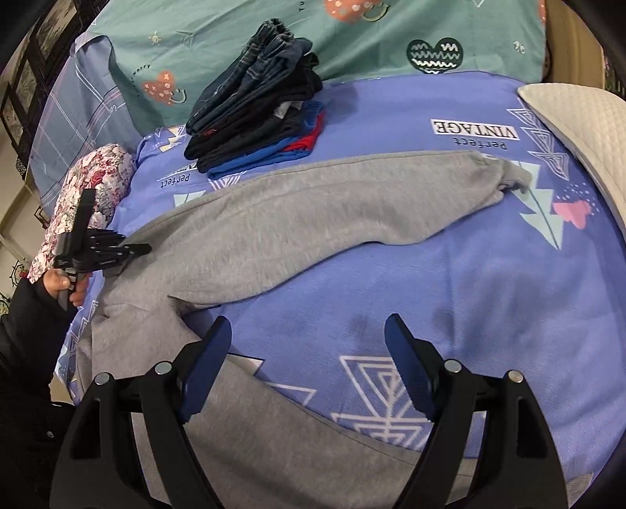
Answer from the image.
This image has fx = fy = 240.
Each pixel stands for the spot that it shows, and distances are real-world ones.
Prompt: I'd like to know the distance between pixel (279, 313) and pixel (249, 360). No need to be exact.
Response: About 60 millimetres

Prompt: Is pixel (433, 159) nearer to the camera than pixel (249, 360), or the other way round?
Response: Pixel (249, 360)

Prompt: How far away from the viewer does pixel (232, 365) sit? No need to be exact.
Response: About 211 millimetres

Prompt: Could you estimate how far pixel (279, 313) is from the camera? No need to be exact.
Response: About 247 millimetres

